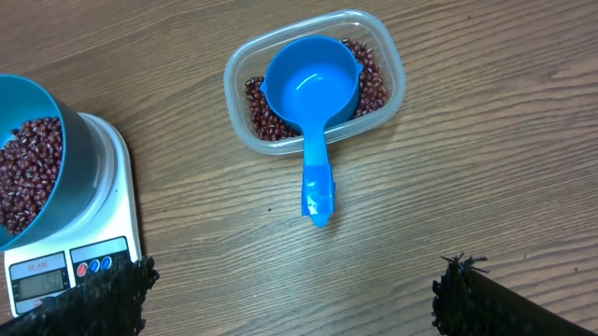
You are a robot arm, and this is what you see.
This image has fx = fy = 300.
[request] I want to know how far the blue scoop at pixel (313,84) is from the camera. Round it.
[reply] ~32 centimeters
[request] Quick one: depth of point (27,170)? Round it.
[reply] ~31 centimeters
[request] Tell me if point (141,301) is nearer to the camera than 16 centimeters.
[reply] Yes
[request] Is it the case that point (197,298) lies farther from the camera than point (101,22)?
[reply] No
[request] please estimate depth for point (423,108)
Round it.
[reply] ~33 centimeters
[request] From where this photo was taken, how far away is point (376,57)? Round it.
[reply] ~29 centimeters
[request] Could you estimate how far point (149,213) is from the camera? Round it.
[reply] ~34 centimeters
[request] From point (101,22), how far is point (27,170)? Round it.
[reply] ~23 centimeters
